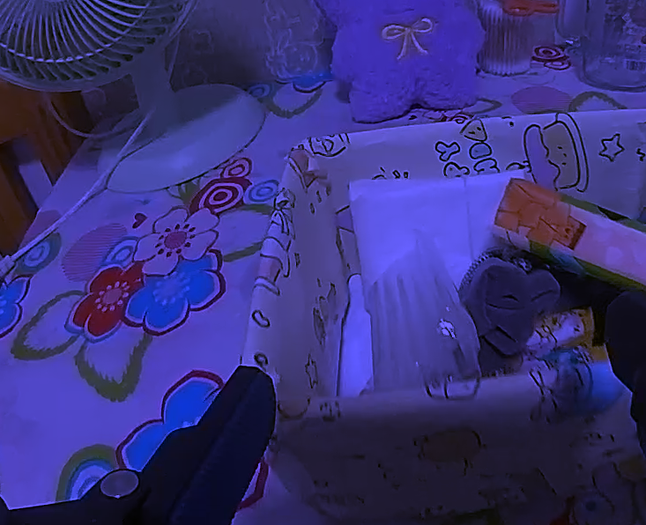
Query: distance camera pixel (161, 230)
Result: 41.4 cm.
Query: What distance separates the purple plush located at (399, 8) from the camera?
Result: 42.3 cm.
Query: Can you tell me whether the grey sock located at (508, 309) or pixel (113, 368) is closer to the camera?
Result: The grey sock located at (508, 309).
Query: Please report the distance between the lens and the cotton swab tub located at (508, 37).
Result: 47.3 cm.
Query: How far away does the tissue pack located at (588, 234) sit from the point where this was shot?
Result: 18.6 cm.
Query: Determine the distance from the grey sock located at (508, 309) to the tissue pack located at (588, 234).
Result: 4.3 cm.
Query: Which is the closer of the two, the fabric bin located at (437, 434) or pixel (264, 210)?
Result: The fabric bin located at (437, 434).
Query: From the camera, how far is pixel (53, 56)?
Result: 34.1 cm.
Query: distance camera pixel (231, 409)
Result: 10.0 cm.
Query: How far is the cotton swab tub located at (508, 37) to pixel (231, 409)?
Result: 48.8 cm.
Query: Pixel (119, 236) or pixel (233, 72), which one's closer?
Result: Pixel (119, 236).
